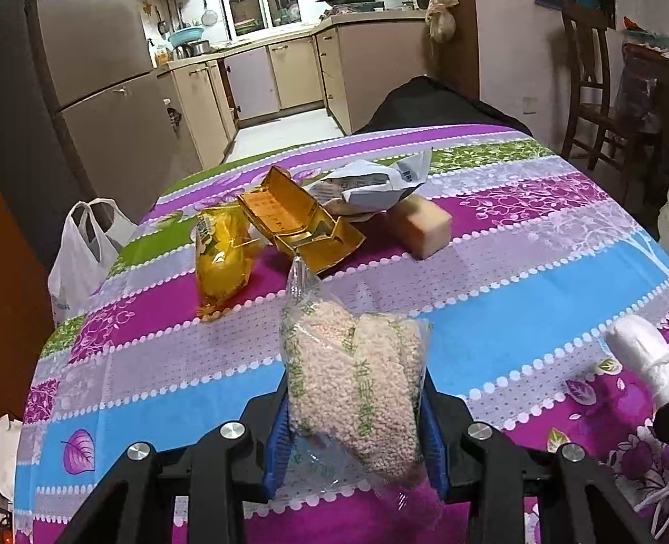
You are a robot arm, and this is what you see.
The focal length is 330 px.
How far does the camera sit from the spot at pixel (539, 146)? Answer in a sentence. The depth at the spot at pixel (539, 146) is 36.5 cm.
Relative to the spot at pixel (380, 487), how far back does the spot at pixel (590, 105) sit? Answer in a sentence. The depth of the spot at pixel (590, 105) minus the depth of the spot at pixel (380, 487) comes out to 90.4 cm.
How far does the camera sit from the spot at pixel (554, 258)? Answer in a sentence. The depth of the spot at pixel (554, 258) is 21.1 cm.
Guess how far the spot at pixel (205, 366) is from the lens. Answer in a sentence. The spot at pixel (205, 366) appears at a camera distance of 19.9 cm.
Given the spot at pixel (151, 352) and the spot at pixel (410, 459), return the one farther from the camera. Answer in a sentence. Of the spot at pixel (151, 352) and the spot at pixel (410, 459), the one with the larger depth is the spot at pixel (151, 352).
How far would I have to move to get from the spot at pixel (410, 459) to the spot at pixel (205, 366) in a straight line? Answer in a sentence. The spot at pixel (410, 459) and the spot at pixel (205, 366) sit about 15.9 cm from each other.
